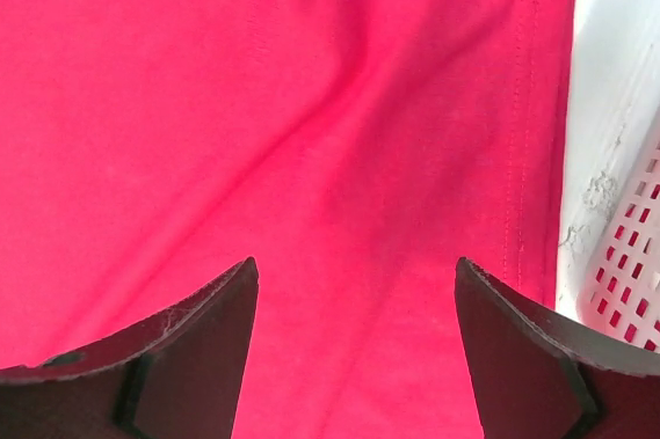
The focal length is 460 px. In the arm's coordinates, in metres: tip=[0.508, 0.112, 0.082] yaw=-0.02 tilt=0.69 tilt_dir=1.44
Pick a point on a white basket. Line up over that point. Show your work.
White basket: at (658, 292)
Going straight down, the gripper lands at: (343, 230)
Offset right in the image ≈ 0.102 m
Offset up in the image ≈ -0.009 m
Image right, in the arm's axes = (cos(yaw), sin(yaw)) = (cos(-0.02), sin(-0.02)) = (1.000, -0.020)
Image up, in the arm's axes = (-sin(yaw), cos(yaw)) = (0.020, 1.000)
Move = offset right × image right + offset up × image up = 0.102 × (1.000, -0.020) + (-0.009) × (0.020, 1.000) = (0.102, -0.011) m
New position = tip + move = (0.508, 0.112) + (0.102, -0.011) = (0.610, 0.101) m
Distance to move = √(0.102² + (-0.011)²) = 0.103 m
Lined up before moving (within 0.02 m)? 0.103 ≥ 0.02, so no
